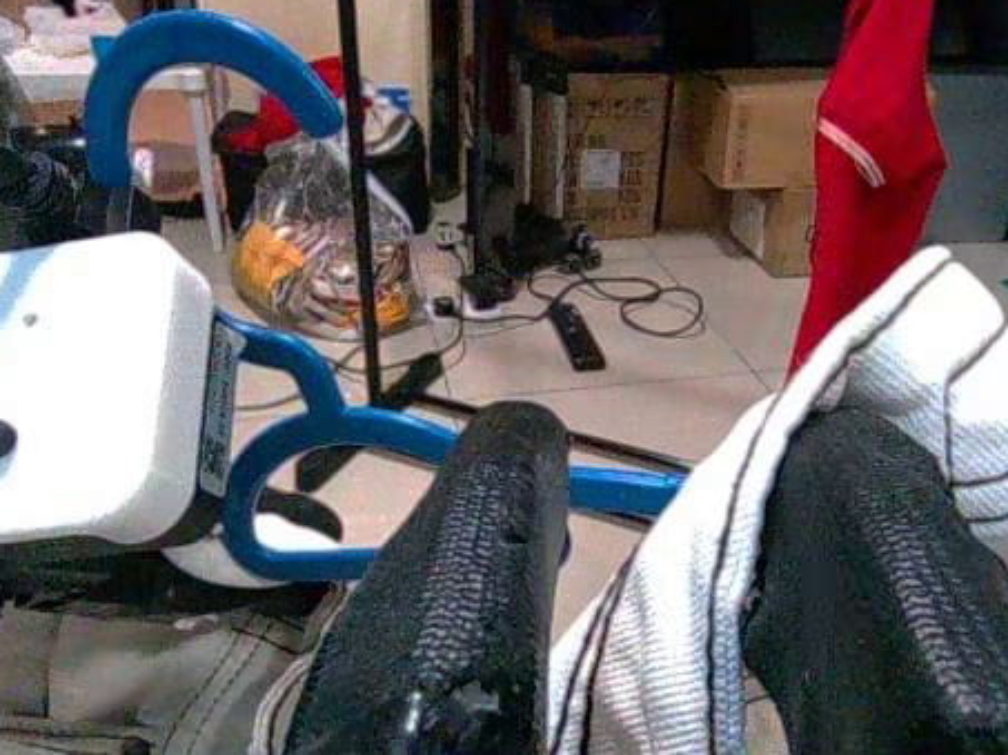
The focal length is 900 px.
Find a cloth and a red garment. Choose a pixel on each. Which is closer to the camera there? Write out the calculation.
Cloth: pixel (664, 660), depth ≈ 10.4 cm
Red garment: pixel (882, 159), depth ≈ 107.3 cm
Depths: 10.4 < 107.3
Answer: cloth
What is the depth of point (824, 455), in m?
0.092
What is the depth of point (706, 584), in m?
0.104
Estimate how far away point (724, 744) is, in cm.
9.7
